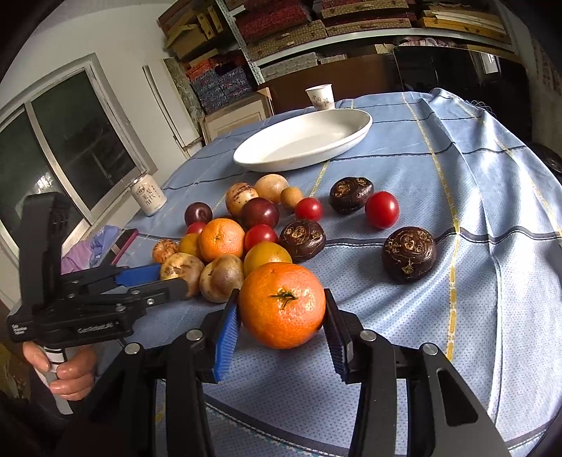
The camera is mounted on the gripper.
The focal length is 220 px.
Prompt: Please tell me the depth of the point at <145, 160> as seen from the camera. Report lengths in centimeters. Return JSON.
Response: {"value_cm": 126.6}

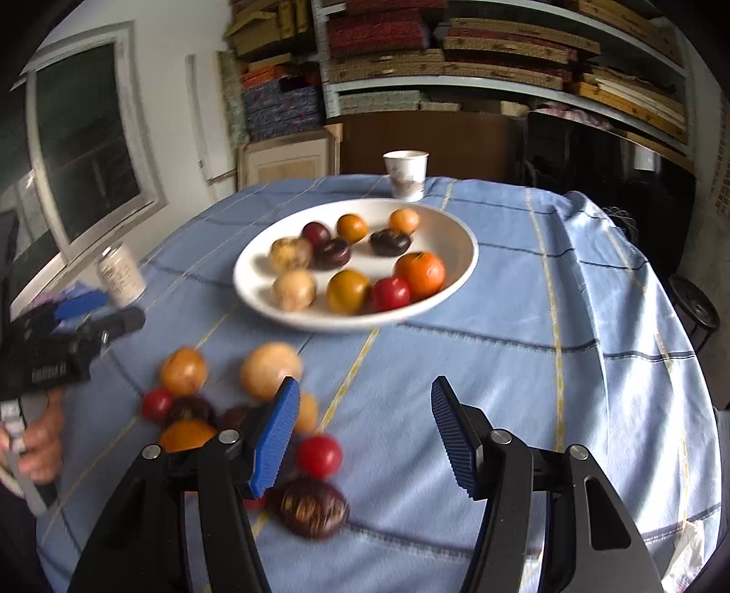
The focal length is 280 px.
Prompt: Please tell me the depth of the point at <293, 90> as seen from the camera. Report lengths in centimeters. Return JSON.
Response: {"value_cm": 116.7}

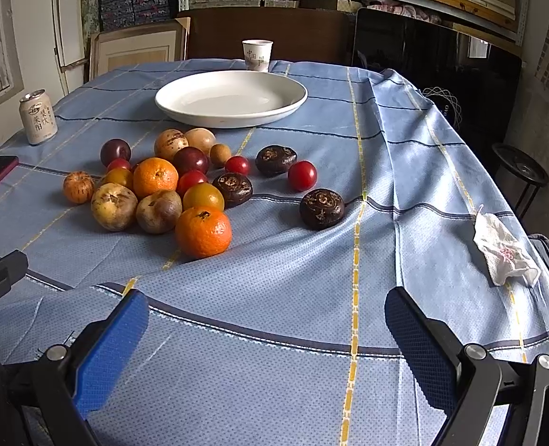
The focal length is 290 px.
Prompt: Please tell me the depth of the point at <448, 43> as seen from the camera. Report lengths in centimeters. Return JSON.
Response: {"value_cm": 105.3}

